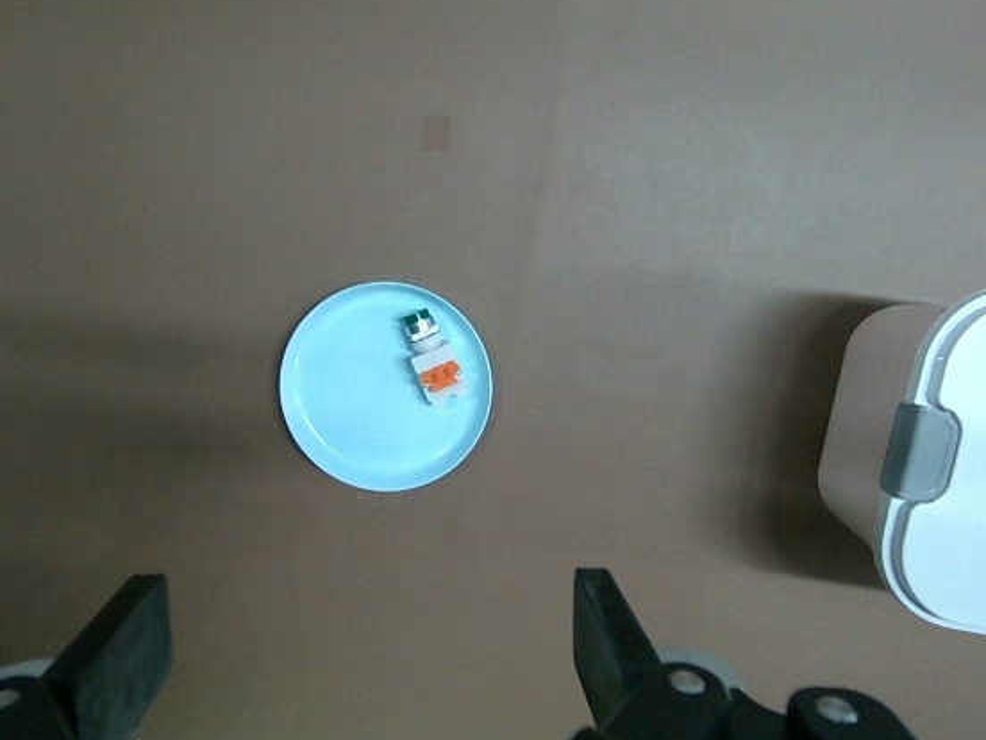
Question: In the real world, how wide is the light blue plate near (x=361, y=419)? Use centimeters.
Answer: 18.4 cm

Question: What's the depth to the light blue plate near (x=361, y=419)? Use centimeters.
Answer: 61.6 cm

